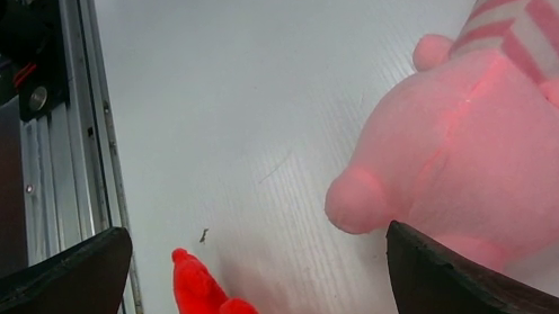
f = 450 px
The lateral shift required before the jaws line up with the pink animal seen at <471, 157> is 0.098 meters right.
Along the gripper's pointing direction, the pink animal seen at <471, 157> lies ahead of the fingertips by 0.058 meters.
